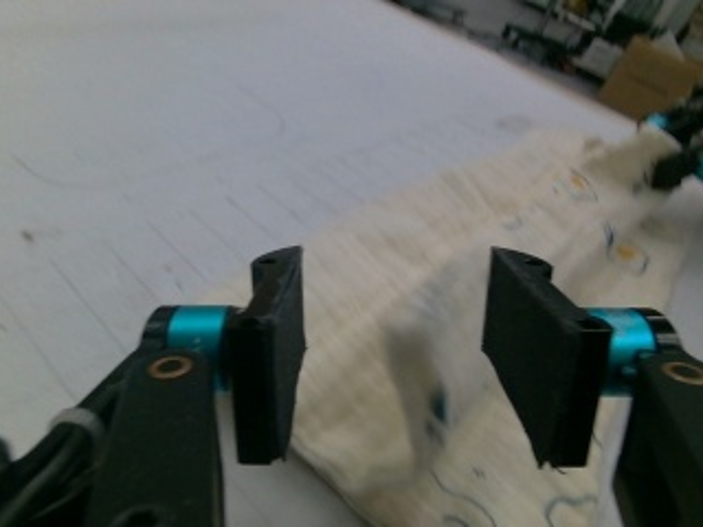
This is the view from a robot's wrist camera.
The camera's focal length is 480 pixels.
Please report the distance between the lens and the spot at x=398, y=497. Answer in a sentence.
The spot at x=398, y=497 sits about 5.5 inches away.
Need to know how much deeper the spot at x=284, y=99 is than the spot at x=495, y=416. Answer in a sentence.
The spot at x=284, y=99 sits 5.8 inches further back.
Depth reading at the spot at x=97, y=183? Answer in a sentence.
The spot at x=97, y=183 sits about 8.3 inches away.
